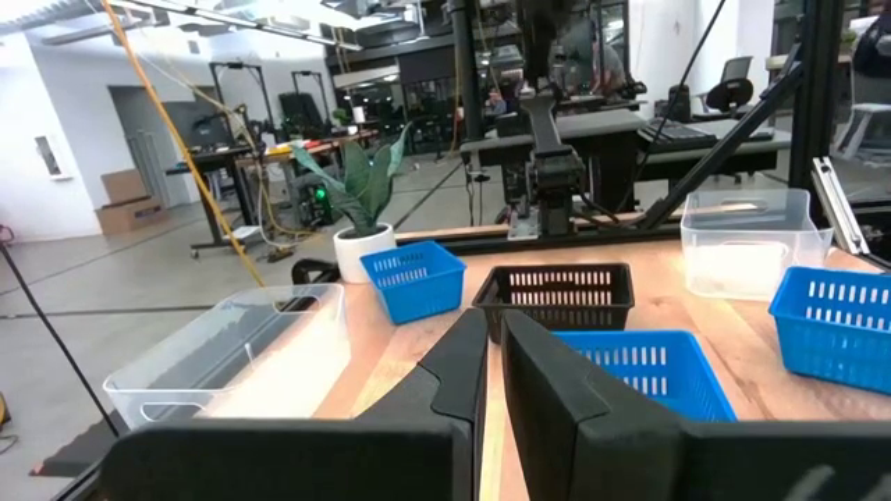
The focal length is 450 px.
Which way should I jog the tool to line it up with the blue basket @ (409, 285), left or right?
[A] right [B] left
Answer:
B
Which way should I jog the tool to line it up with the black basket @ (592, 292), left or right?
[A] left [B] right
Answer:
B
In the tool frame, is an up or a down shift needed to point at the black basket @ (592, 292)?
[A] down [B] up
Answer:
A
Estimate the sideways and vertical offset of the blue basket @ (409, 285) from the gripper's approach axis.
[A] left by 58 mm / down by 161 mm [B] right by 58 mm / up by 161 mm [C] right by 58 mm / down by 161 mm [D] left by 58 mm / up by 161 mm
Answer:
A
